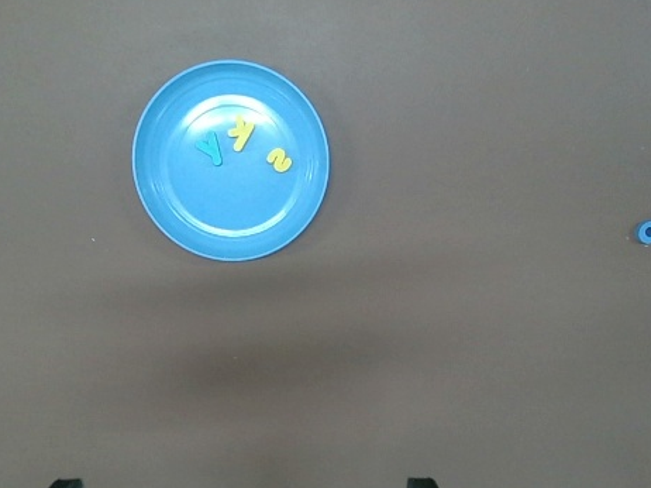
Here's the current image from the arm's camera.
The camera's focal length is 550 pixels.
How distant is point (424, 388) from point (164, 192)?
A) 26.5 inches B) 7.9 inches C) 14.5 inches
-> C) 14.5 inches
please estimate depth for point (189, 281)
A) 65.7 inches B) 110.8 inches C) 23.1 inches D) 39.0 inches
-> C) 23.1 inches
Depth of point (168, 16) from the viewer?
A) 21.3 inches B) 12.0 inches
-> A) 21.3 inches
I need to know if point (152, 340) is closer than 10 inches to the camera.
A) Yes B) No
-> B) No
